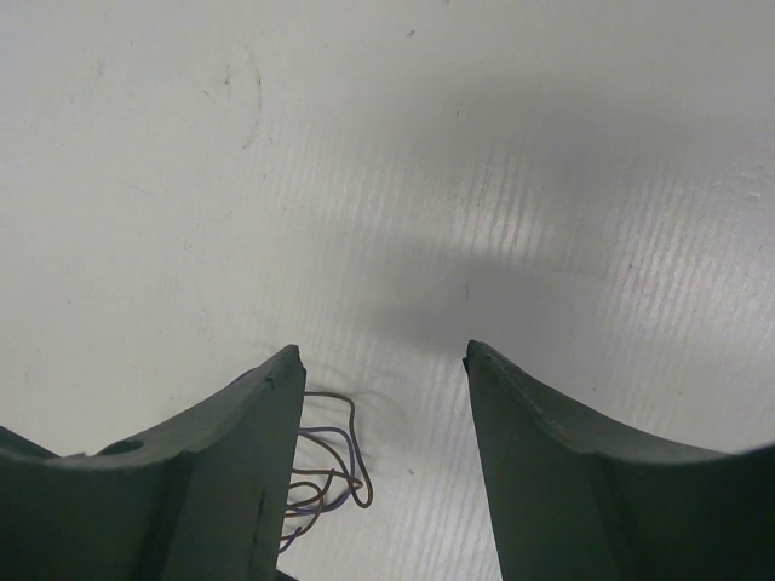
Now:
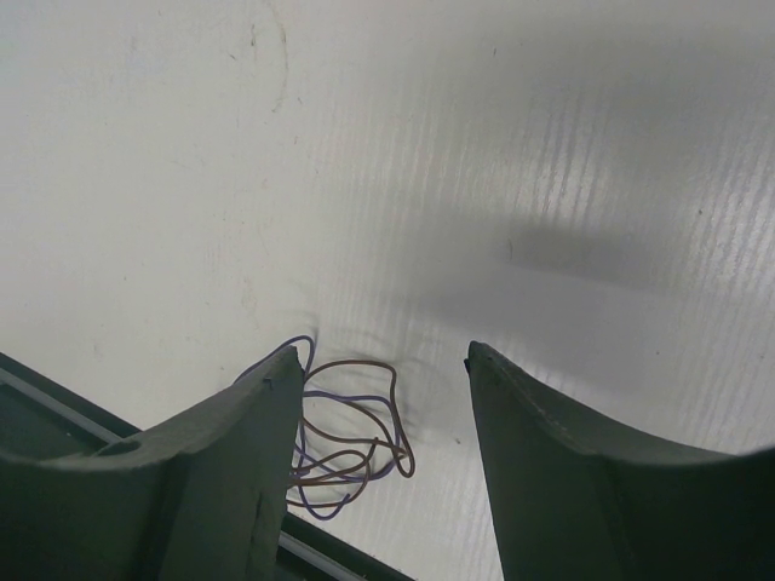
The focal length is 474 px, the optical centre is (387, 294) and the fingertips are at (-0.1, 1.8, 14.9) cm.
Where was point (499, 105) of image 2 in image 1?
[460, 161]
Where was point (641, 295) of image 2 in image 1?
[581, 337]
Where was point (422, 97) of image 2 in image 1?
[389, 148]
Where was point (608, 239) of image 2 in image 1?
[554, 285]
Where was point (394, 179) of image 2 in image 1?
[359, 220]
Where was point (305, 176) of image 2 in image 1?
[272, 211]
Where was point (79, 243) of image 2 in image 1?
[18, 263]
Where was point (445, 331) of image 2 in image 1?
[402, 364]
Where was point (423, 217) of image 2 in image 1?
[386, 257]
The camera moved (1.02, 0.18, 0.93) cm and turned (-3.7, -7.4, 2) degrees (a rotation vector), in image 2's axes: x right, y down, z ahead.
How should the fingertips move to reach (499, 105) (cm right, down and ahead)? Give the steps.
Match in image 1: (460, 161)
Lens distortion: small
Corrected for the turn = (460, 161) rotated by (3.7, 7.4, -2) degrees = (521, 119)
Shift in x = 521 − 499 = 22 px
Pixels from centre = 521 − 387 = 134 px
Depth = (focal length × move right − pixels from centre × move ahead) ÷ shift = (474 × 1.02 − 134 × 0.93) ÷ 22 = (483.48 − 124.62) ÷ 22 = 358.86 ÷ 22 = 16.3 cm
Right of the camera = (x − centre x) × depth ÷ focal length = (499 − 387) × 16.3 ÷ 474 = 3.9 cm
Down from the camera = (y − centre y) × depth ÷ focal length = (105 − 294) × 16.3 ÷ 474 = -6.5 cm
From the fingertips = (right, down, depth) − fingertips = (3.9, -6.5, 16.3) − (-0.1, 1.8, 14.9) = (4.0, -8.3, 1.4) cm
If I closed now, would that point be between the fingertips? no
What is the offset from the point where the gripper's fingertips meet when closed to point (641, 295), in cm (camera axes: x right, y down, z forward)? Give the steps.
Match in image 1: (581, 337)
Lens distortion: small, but the point shifts too little to triangulate reliably
Depth by eye ≈ 16.1 cm
Right of the camera = (x − centre x) × depth ÷ focal length = (641 − 387) × 16.1 ÷ 474 = 8.6 cm
Down from the camera = (y − centre y) × depth ÷ focal length = (295 − 294) × 16.1 ÷ 474 = 0.0 cm
From the fingertips = (right, down, depth) − fingertips = (8.6, 0.0, 16.1) − (-0.1, 1.8, 14.9) = (8.7, -1.8, 1.2) cm
If I closed now, would that point be between the fingertips? no
